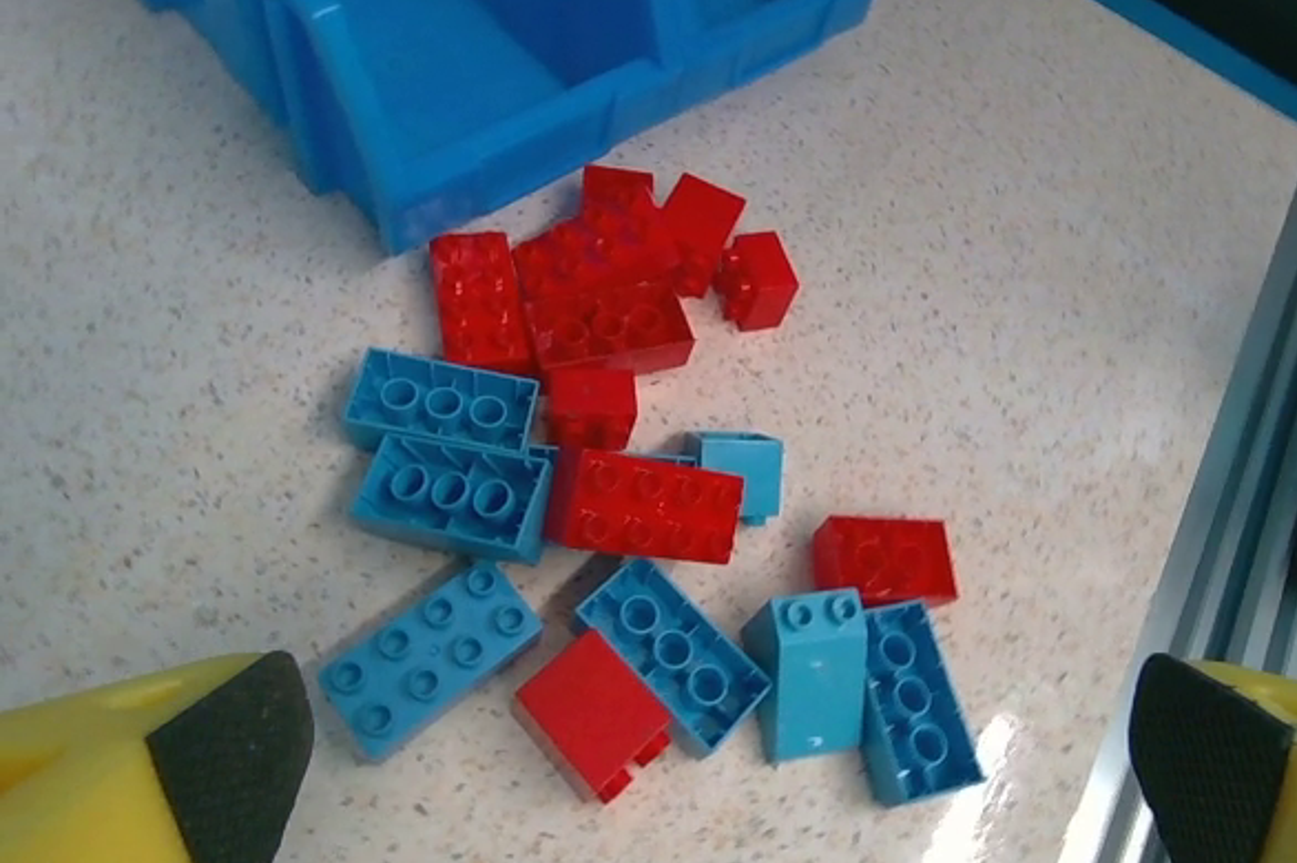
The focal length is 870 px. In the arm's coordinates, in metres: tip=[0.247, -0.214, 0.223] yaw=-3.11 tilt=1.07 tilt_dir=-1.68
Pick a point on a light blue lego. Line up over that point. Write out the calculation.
Light blue lego: pixel (804, 640)
Going straight down, the gripper lands at: (561, 860)
Error right in the picture ≈ 0.069 m
Error up in the picture ≈ 0.062 m
Picture right, in the arm's axes = (cos(yaw), sin(yaw)) = (cos(-3.11), sin(-3.11)) = (-1.000, -0.032)
Picture up, in the arm's axes = (-sin(yaw), cos(yaw)) = (0.032, -1.000)
Move = error right × picture right + error up × picture up = 0.069 × (-1.000, -0.032) + 0.062 × (0.032, -1.000) = (-0.067, -0.064) m
Goal = tip + move = (0.247, -0.214) + (-0.067, -0.064) = (0.180, -0.278) m
Length of the move = √((-0.067)² + (-0.064)²) = 0.093 m
Lined up before the move (within 0.02 m)? 0.093 ≥ 0.02, so no
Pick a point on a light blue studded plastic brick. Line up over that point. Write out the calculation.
Light blue studded plastic brick: pixel (406, 397)
Going straight down, the gripper lands at: (561, 860)
Error right in the picture ≈ -0.074 m
Error up in the picture ≈ 0.147 m
Picture right, in the arm's axes = (cos(yaw), sin(yaw)) = (cos(-3.11), sin(-3.11)) = (-1.000, -0.032)
Picture up, in the arm's axes = (-sin(yaw), cos(yaw)) = (0.032, -1.000)
Move = error right × picture right + error up × picture up = -0.074 × (-1.000, -0.032) + 0.147 × (0.032, -1.000) = (0.079, -0.145) m
Goal = tip + move = (0.247, -0.214) + (0.079, -0.145) = (0.326, -0.359) m
Length of the move = √(0.079² + (-0.145)²) = 0.165 m
Lined up before the move (within 0.02 m)? 0.165 ≥ 0.02, so no
